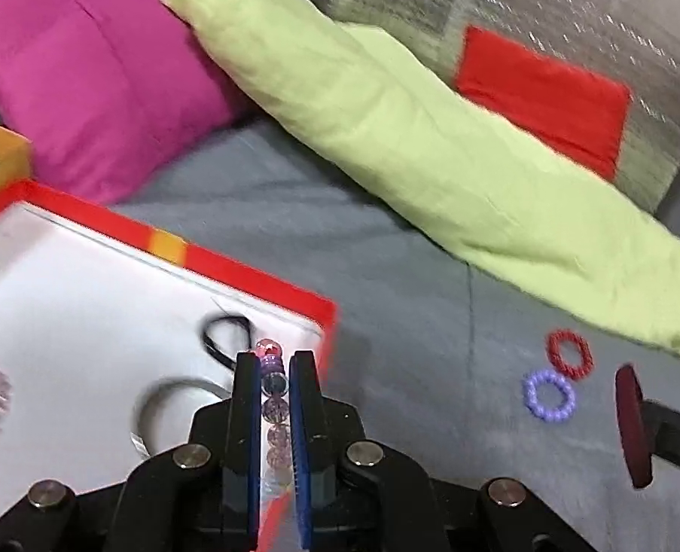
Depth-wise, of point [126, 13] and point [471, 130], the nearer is point [126, 13].
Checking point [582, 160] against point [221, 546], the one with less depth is point [221, 546].
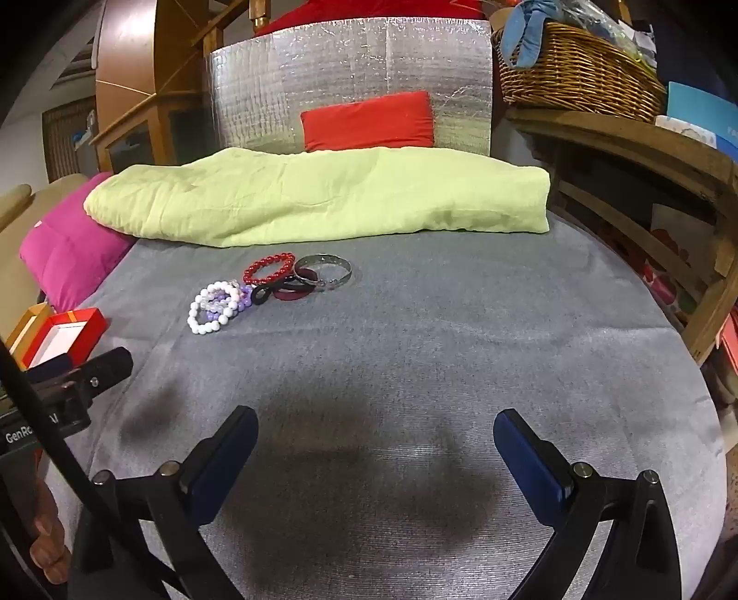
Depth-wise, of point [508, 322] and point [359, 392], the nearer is point [359, 392].
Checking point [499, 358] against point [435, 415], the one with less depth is point [435, 415].
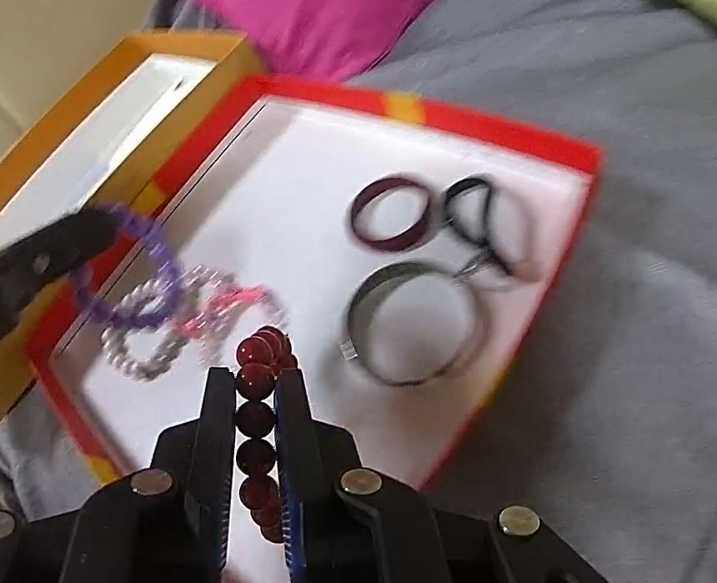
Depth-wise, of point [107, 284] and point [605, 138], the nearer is point [605, 138].
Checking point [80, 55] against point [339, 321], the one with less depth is point [339, 321].
